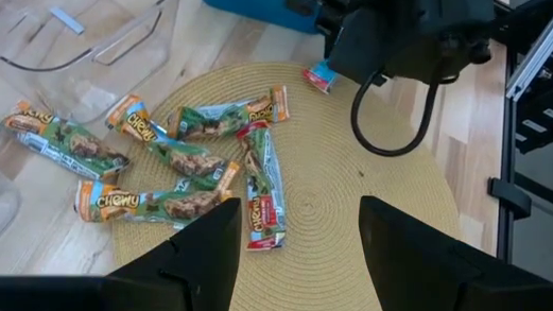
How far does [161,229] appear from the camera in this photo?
0.317 meters

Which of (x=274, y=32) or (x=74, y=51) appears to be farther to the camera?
(x=274, y=32)

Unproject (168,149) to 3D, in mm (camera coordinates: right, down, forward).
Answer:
(-102, -6, 322)

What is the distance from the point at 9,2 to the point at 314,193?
1.287 ft

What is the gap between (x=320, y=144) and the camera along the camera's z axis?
39.8cm

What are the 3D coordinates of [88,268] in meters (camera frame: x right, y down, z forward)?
(-0.161, 0.097, 0.291)

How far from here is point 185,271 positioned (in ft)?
0.203

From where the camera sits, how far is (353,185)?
390mm

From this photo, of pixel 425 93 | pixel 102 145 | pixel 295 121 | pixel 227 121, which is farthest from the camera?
pixel 425 93

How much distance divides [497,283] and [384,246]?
0.032 metres

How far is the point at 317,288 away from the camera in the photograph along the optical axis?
33.5cm

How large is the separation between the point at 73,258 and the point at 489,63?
0.619 m

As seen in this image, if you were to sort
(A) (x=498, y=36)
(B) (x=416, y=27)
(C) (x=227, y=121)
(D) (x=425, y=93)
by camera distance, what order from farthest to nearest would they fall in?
(A) (x=498, y=36) > (D) (x=425, y=93) > (C) (x=227, y=121) > (B) (x=416, y=27)

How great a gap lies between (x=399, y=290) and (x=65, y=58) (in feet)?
1.308

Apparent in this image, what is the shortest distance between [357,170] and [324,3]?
0.185 m

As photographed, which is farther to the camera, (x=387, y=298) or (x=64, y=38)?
(x=64, y=38)

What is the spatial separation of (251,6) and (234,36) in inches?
1.72

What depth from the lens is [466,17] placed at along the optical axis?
0.214 meters

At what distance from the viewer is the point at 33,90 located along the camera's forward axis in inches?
13.27

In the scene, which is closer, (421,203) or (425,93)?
(421,203)

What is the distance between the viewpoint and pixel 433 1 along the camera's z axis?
0.227m

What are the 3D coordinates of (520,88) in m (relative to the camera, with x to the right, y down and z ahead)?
(0.371, -0.102, 0.523)

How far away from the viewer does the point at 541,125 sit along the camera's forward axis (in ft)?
2.183
